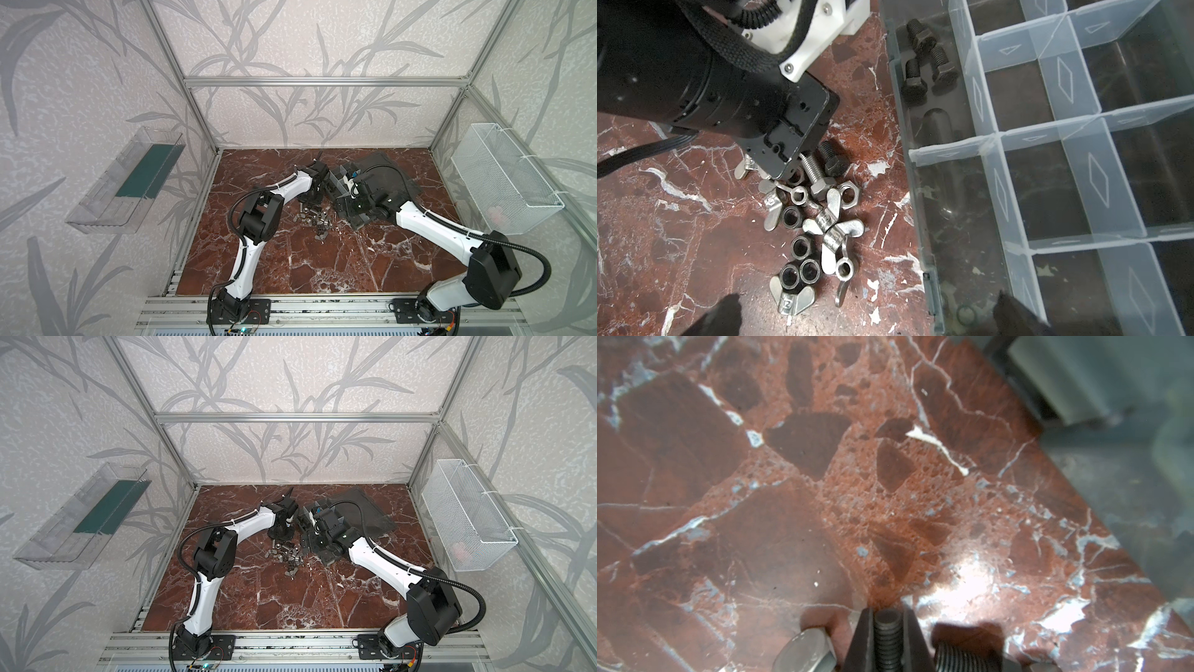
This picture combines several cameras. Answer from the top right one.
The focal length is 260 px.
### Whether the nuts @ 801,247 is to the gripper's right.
No

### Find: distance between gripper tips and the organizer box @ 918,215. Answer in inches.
4.0

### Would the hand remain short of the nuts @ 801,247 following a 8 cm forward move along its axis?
Yes

